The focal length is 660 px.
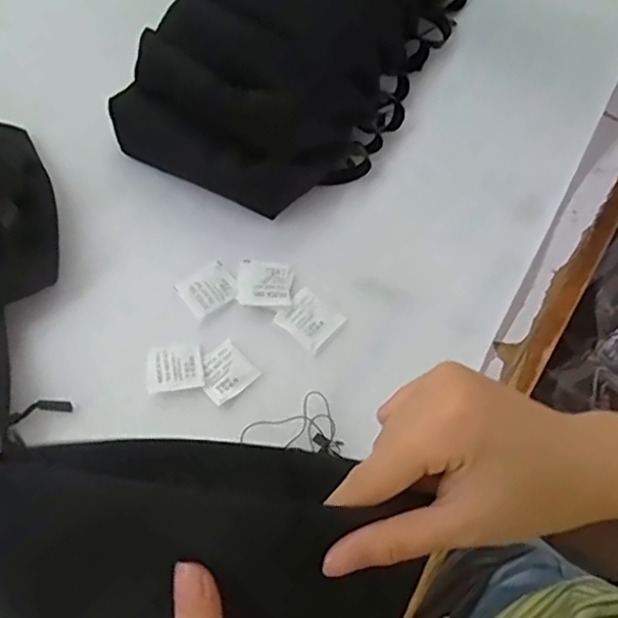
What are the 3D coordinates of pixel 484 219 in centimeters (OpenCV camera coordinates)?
(14.8, -7.6, 55.7)

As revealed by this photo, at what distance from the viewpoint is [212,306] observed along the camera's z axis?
0.506 m

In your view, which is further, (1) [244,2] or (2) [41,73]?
(2) [41,73]

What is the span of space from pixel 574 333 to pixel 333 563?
53.2cm

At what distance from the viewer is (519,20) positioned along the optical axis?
0.652 m

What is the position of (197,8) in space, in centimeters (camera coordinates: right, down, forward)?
(-9.1, -24.5, 54.3)

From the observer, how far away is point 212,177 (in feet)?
1.781

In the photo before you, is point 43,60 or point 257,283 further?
point 43,60

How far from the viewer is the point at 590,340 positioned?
70.3cm

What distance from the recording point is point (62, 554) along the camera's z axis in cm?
24.8

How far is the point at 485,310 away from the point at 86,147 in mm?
363

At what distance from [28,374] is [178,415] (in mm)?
116

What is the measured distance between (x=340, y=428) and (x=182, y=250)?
191 millimetres

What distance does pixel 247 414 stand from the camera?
471 millimetres

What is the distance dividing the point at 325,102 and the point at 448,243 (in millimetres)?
152

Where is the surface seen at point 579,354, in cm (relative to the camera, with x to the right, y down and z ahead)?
(28.8, 4.9, 70.0)

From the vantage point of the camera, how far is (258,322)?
1.642 feet

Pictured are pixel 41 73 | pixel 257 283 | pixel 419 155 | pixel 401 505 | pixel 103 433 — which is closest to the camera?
pixel 401 505

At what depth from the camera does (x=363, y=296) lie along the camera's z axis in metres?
0.522

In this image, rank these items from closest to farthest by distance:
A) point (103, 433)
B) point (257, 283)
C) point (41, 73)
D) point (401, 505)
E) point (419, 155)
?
point (401, 505) < point (103, 433) < point (257, 283) < point (419, 155) < point (41, 73)

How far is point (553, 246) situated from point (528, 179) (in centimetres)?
6.6

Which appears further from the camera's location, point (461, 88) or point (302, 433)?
point (461, 88)

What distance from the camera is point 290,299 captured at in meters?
0.508
